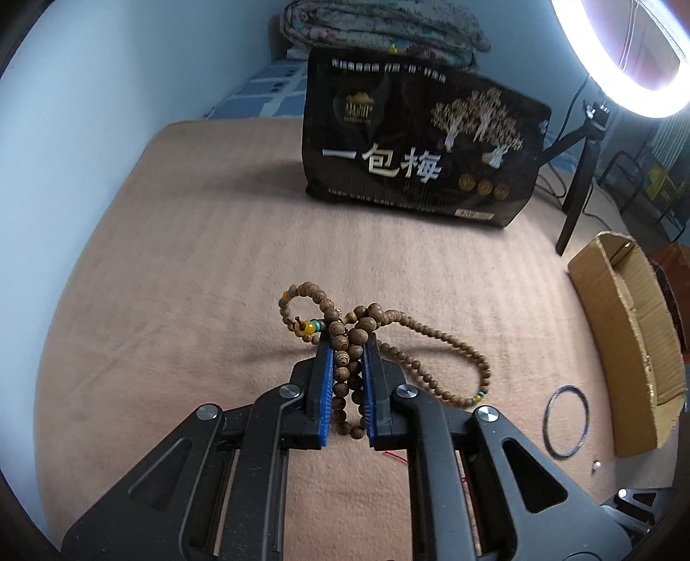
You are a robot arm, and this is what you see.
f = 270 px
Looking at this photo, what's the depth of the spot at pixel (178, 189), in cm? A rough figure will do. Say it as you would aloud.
twenty-six centimetres
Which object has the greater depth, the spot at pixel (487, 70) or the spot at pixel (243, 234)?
the spot at pixel (487, 70)
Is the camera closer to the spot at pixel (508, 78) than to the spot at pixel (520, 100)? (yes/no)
no
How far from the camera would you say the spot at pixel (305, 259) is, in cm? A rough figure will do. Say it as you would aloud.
twenty-two centimetres
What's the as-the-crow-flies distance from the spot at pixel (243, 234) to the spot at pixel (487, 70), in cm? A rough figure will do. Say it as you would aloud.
one hundred sixty-four centimetres
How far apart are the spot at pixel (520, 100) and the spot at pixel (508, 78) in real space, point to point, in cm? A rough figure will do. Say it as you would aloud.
one hundred fifty-four centimetres
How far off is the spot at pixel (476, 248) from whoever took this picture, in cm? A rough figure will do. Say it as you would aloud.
twenty-five centimetres
